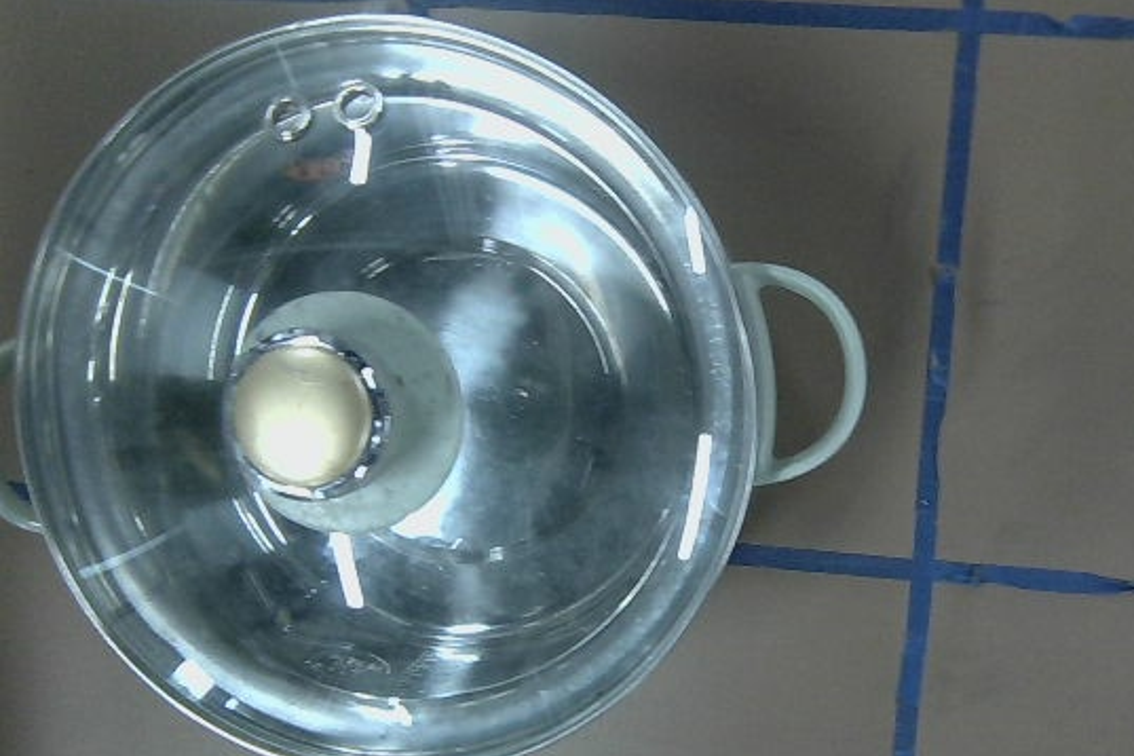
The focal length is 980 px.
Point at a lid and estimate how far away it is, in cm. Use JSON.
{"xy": [387, 427], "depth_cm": 25.7}
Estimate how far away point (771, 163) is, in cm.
42.8
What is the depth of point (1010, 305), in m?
0.425
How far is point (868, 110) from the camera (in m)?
0.423
